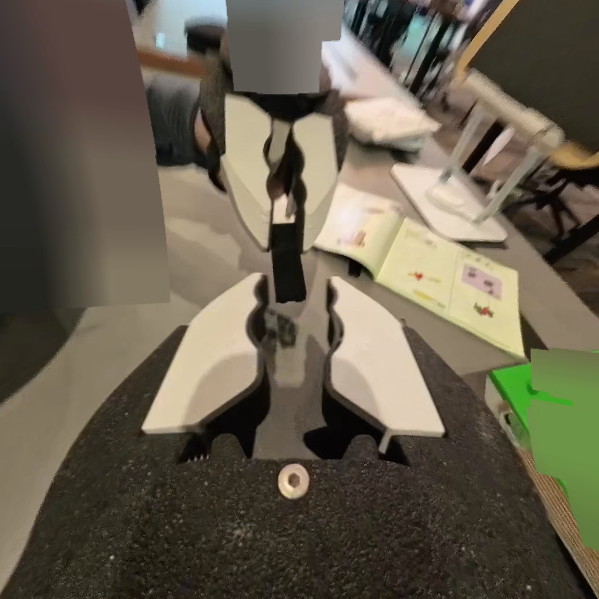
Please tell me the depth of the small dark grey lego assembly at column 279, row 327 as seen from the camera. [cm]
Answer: roughly 26.5 cm
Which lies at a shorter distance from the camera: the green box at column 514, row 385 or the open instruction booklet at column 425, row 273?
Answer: the green box
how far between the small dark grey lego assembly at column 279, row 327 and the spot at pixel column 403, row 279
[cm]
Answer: roughly 19.9 cm
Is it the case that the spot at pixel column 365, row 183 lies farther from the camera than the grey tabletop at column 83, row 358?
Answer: yes
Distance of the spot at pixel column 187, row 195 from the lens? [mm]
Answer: roughly 370 mm
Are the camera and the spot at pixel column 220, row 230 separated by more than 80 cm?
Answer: no
